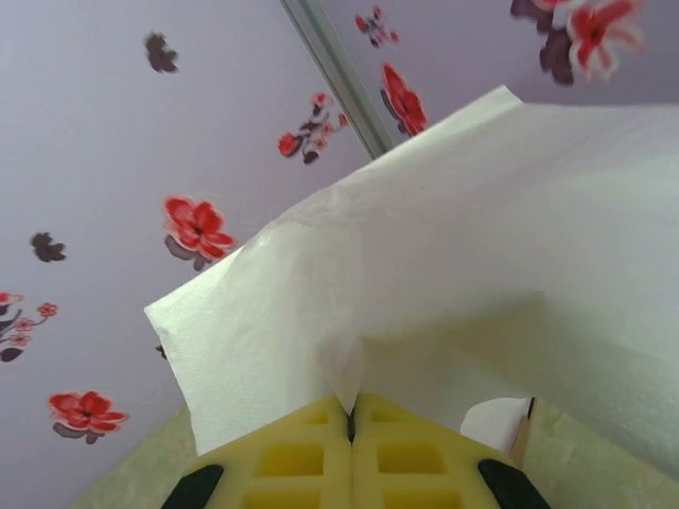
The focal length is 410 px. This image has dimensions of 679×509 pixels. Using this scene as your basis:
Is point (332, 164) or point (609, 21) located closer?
point (609, 21)

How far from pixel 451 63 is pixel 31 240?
20.02 inches

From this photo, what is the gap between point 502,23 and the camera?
0.963 ft

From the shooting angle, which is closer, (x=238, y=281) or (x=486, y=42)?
(x=238, y=281)

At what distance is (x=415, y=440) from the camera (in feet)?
0.230

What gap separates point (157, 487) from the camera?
0.607 m

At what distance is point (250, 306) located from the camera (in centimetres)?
16.9

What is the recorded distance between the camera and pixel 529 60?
29.7cm

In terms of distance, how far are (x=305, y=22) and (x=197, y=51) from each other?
0.437 ft

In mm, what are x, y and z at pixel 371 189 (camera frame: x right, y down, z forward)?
(13, -30, 189)

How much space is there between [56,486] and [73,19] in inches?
26.56

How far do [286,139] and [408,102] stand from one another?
180 mm

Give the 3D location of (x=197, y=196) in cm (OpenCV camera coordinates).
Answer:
(-19.4, -7.9, 55.4)

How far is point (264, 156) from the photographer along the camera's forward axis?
1.874ft

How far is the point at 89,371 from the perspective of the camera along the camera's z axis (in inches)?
23.31

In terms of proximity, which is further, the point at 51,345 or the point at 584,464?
the point at 51,345

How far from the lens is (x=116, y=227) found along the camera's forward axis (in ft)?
1.721

